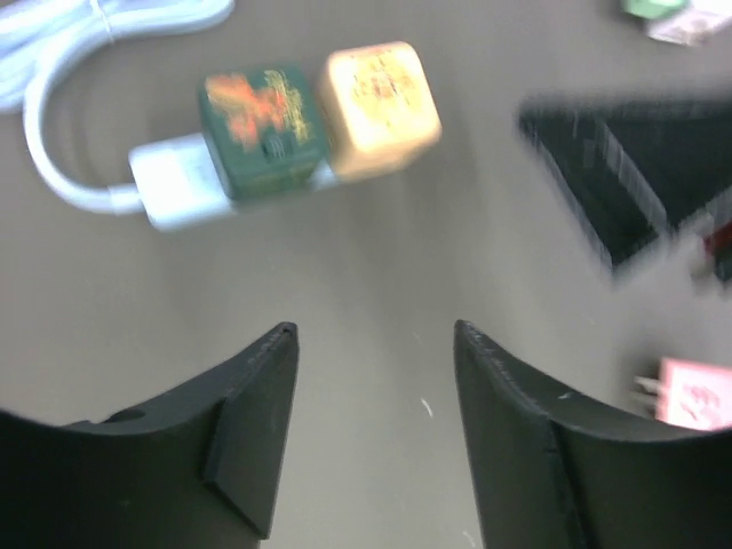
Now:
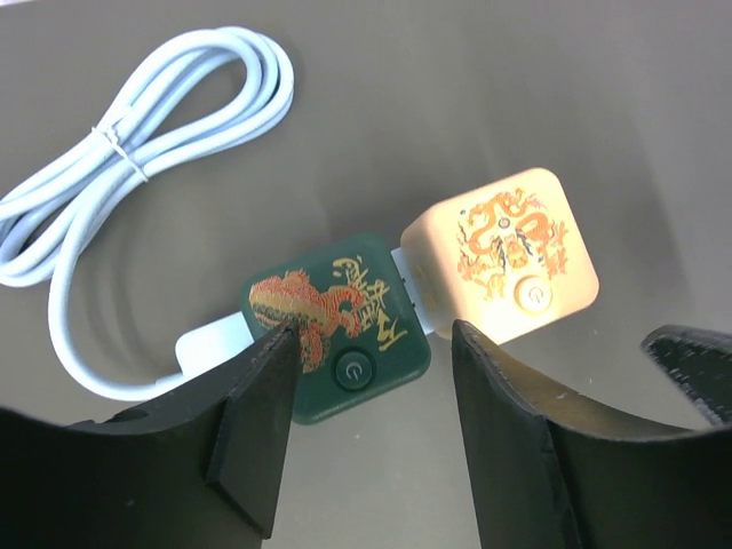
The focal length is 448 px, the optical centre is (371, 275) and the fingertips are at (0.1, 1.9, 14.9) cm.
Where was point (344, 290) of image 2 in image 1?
[271, 90]
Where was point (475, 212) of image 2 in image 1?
[361, 61]
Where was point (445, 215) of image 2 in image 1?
[342, 60]
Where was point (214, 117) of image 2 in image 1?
[172, 4]
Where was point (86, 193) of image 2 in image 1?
[60, 36]
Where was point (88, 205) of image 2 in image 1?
[62, 47]
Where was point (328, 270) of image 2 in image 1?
[261, 76]
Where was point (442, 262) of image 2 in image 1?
[339, 90]
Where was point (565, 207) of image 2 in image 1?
[419, 67]
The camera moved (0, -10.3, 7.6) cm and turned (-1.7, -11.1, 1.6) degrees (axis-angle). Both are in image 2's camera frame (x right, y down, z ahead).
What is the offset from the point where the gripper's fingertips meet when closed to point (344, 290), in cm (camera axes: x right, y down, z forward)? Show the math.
Same point in image 1: (271, 90)
Lens distortion: small
With the camera's turn undone = (271, 90) rotated by (1.7, 11.1, -1.6) degrees = (354, 81)
Parallax in y = 81 - 290 = -209 px
Pixels from centre = 81 - 275 = -194 px
Depth = (focal length × move down - pixels from centre × move ahead) / parallax = (448 × (-10.3) - (-194) × 7.6) / (-209) = (-4614.4 - (-1474.4)) / (-209) = -3140 / (-209) = 15.0 cm
Right of the camera = (x - centre x) × depth / focal length = (344 - 371) × 15.0 / 448 = -0.9 cm
Down from the camera = (y - centre y) × depth / focal length = (290 - 275) × 15.0 / 448 = 0.5 cm
Offset = (right, down, depth) - fingertips = (-0.9, 0.5, 15.0) - (0.1, 1.9, 14.9) = (-1.0, -1.4, 0.1) cm
Between the fingers? maybe
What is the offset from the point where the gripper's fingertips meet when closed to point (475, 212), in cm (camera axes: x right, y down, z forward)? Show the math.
Same point in image 1: (361, 61)
Lens distortion: small
With the camera's turn undone = (361, 61) rotated by (1.7, 11.1, -1.6) degrees = (443, 41)
Parallax in y = 41 - 212 = -171 px
Pixels from centre = 41 - 275 = -234 px
Depth = (focal length × move down - pixels from centre × move ahead) / parallax = (448 × (-10.3) - (-234) × 7.6) / (-171) = (-4614.4 - (-1778.4)) / (-171) = -2836 / (-171) = 16.6 cm
Right of the camera = (x - centre x) × depth / focal length = (475 - 371) × 16.6 / 448 = 3.9 cm
Down from the camera = (y - centre y) × depth / focal length = (212 - 275) × 16.6 / 448 = -2.3 cm
Offset = (right, down, depth) - fingertips = (3.9, -2.3, 16.6) - (0.1, 1.9, 14.9) = (3.8, -4.2, 1.7) cm
Between the fingers? no
